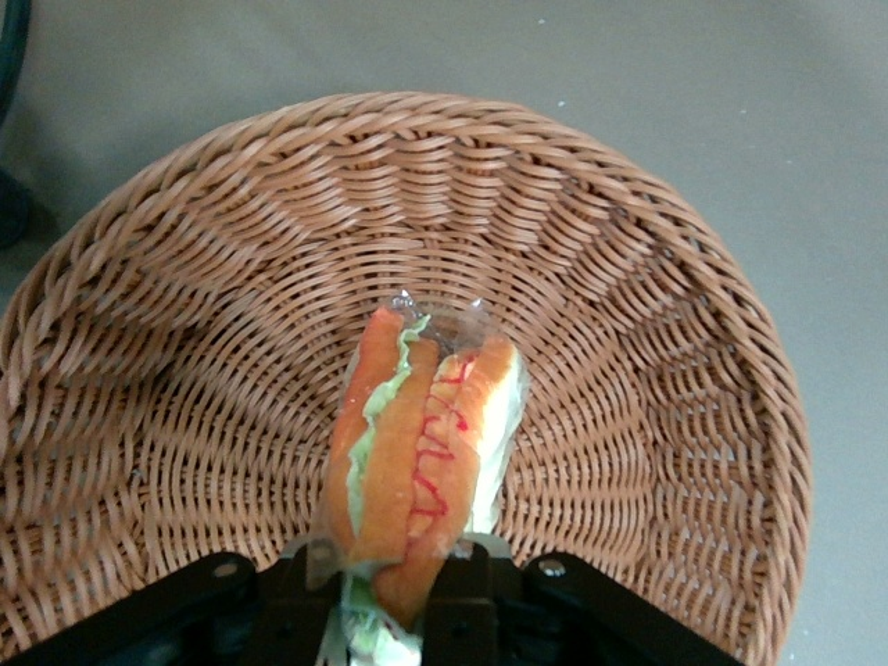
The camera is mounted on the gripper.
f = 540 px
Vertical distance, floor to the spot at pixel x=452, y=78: 0.0 cm
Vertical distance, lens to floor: 23.3 cm
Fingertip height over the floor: 7.2 cm
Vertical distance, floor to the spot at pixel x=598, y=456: 1.5 cm
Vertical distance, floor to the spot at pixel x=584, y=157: 5.4 cm
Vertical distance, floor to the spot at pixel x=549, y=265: 1.6 cm
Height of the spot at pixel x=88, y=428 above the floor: 2.8 cm
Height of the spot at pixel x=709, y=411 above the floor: 3.8 cm
